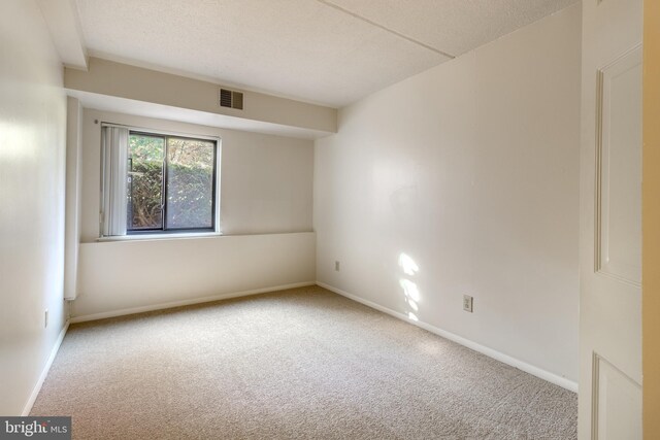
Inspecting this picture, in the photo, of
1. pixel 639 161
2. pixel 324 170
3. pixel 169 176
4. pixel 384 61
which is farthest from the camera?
pixel 324 170

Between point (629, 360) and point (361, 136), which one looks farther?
point (361, 136)

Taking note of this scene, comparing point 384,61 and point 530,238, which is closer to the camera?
point 530,238

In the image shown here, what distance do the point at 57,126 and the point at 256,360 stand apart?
2.36 m

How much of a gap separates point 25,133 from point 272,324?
238cm

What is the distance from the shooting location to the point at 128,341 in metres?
2.79

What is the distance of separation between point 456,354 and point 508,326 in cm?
46

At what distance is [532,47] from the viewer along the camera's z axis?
7.54ft

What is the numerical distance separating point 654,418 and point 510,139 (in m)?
2.29

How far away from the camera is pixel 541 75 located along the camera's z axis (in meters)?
2.25

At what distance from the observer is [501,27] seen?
92.6 inches

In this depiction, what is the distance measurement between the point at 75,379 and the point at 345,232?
2940 millimetres

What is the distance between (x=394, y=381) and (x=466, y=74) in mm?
2477

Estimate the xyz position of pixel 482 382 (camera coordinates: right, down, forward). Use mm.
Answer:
(1022, 1095, 2189)

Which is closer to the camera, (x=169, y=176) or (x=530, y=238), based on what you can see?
(x=530, y=238)

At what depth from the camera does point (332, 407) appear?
1.91m

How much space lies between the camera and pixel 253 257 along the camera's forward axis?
429 cm

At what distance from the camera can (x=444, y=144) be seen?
9.58ft

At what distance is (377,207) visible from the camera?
3689mm

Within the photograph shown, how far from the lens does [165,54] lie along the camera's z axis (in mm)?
2807

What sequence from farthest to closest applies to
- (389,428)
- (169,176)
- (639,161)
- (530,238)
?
1. (169,176)
2. (530,238)
3. (389,428)
4. (639,161)

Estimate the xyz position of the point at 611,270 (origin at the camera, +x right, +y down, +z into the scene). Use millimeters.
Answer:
(751, 135, 871)

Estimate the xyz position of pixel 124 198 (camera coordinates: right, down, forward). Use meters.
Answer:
(-2.20, -0.23, 3.49)
